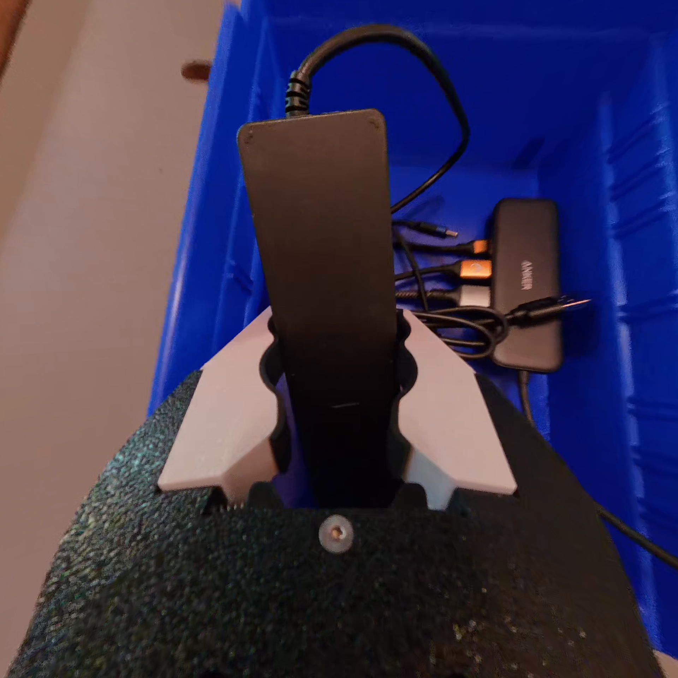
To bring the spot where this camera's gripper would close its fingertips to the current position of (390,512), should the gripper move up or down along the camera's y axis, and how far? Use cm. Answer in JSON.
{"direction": "down", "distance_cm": 4.7}

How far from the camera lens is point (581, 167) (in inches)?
6.99

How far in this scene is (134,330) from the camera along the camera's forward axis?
20.5 cm

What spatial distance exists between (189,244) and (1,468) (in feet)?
0.739

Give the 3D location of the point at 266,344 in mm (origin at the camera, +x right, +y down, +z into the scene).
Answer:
(-27, 2, 105)

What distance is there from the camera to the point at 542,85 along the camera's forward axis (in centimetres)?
16.6

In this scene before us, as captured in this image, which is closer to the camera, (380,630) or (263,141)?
(380,630)

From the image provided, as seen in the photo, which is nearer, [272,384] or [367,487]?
[272,384]

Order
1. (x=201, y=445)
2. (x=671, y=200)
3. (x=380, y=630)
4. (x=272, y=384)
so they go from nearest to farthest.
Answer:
(x=380, y=630), (x=201, y=445), (x=272, y=384), (x=671, y=200)

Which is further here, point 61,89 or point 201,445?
point 61,89

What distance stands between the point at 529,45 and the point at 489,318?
5.70 inches

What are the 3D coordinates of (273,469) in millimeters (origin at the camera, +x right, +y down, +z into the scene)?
(-17, 33, 73)

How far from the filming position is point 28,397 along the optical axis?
0.649ft

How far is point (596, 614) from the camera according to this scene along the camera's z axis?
0.044m

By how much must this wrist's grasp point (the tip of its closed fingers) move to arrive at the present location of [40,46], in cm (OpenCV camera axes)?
(-26.1, -24.1, 9.6)

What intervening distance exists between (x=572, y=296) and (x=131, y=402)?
297 mm

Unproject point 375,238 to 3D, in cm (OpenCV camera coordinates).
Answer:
(1.3, -3.5, 9.9)

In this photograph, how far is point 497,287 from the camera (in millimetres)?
177

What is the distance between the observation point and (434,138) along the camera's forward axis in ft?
0.667

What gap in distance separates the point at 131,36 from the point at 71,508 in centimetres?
38.0

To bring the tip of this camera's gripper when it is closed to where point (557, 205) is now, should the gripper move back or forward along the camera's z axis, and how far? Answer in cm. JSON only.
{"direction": "forward", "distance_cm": 4.1}

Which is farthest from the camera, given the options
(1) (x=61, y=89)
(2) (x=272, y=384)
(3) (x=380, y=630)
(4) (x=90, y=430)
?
(1) (x=61, y=89)

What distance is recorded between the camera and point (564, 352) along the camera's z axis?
0.178 metres

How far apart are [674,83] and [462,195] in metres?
0.105

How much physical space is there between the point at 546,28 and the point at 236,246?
0.190 metres

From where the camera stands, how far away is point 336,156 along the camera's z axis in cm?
9.1

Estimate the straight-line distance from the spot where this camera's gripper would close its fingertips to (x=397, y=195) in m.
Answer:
0.123
